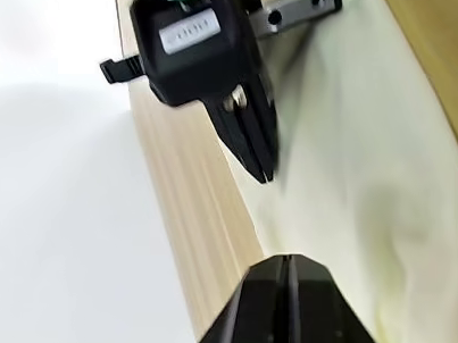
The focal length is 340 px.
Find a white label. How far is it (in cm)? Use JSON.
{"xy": [189, 31], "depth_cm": 15.9}
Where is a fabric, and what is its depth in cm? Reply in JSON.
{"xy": [373, 195], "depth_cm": 16.6}
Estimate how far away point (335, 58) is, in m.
0.173
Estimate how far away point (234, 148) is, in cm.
23.4
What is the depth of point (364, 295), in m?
0.192
